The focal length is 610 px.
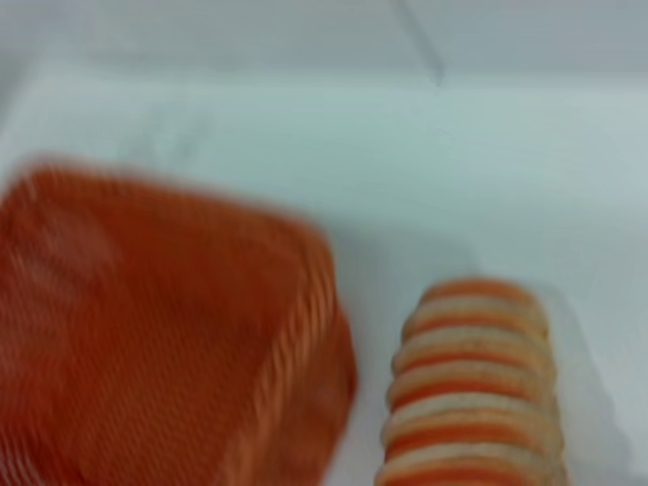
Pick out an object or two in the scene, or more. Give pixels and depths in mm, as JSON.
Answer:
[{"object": "grey wall", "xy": [204, 24], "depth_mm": 405}]

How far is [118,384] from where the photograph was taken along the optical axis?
0.396 m

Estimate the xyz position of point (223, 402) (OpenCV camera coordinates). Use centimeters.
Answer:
(-6.1, 9.0, 35.0)

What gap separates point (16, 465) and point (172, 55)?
301 mm

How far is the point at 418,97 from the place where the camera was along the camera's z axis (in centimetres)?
37.1

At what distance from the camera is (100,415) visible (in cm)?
39.1

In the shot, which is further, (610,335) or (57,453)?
(57,453)

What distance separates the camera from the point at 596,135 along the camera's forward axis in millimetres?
304

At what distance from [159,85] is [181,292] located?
213 mm

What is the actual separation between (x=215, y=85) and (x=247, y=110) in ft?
0.151

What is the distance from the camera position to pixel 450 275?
0.311 m

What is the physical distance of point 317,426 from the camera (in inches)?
10.50

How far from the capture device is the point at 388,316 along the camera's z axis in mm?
320

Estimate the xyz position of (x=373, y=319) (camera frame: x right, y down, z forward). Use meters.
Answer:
(0.022, 0.040, 0.324)

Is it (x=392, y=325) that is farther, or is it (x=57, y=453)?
(x=57, y=453)

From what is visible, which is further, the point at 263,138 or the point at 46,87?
the point at 46,87

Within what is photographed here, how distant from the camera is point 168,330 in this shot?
393mm

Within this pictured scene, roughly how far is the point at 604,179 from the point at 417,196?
0.311 ft
